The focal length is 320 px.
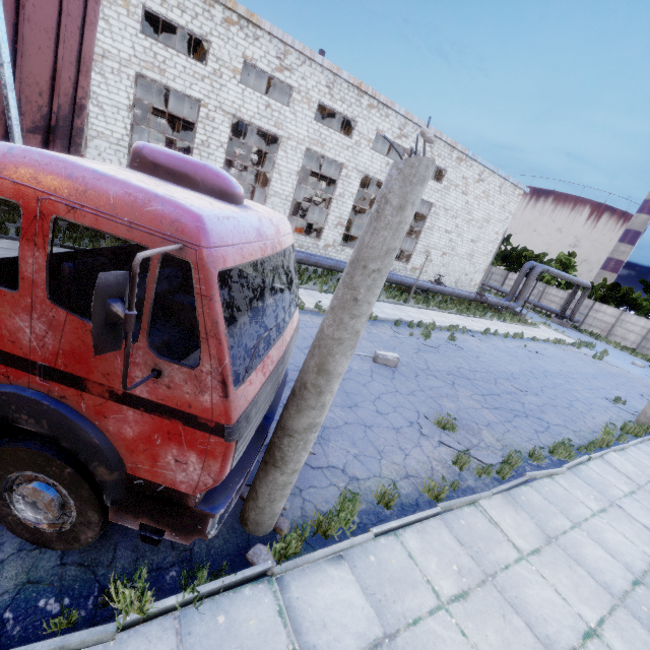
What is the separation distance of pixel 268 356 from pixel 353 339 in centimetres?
90

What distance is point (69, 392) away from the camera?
8.34 feet

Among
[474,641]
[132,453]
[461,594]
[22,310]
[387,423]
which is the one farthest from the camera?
[387,423]

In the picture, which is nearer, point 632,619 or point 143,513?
point 143,513

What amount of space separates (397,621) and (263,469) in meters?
2.30

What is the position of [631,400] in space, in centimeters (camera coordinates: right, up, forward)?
(1530, -378, 1623)

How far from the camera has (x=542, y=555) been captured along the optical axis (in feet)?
17.4

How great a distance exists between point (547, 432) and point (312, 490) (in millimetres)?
8348

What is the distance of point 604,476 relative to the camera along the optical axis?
8.34m

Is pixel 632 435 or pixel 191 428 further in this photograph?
pixel 632 435

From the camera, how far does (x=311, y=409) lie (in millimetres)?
3617

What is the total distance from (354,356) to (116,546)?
304 inches

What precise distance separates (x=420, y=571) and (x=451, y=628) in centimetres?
63

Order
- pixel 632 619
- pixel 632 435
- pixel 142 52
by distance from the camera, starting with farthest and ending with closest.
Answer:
pixel 142 52 → pixel 632 435 → pixel 632 619

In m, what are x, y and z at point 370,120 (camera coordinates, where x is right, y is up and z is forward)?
(2.90, 13.13, 20.86)

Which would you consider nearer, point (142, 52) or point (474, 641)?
point (474, 641)

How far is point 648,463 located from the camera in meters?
9.92

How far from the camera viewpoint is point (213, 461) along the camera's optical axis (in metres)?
2.61

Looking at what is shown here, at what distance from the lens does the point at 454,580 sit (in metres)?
4.43

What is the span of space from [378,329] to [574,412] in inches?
308

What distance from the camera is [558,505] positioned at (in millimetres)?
6652

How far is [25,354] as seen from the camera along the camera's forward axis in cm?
248

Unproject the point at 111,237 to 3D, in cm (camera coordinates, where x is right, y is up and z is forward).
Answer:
(-826, 340, 1256)
